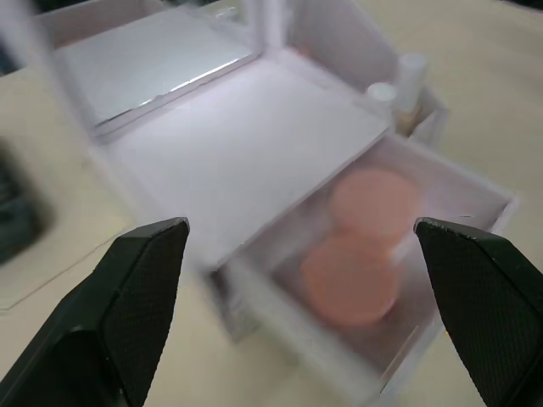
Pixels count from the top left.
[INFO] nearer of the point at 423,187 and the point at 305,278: The point at 305,278.
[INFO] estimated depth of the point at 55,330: 54mm.
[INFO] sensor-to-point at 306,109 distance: 240mm.
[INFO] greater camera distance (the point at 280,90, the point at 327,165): The point at 280,90.
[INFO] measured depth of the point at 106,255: 69mm.
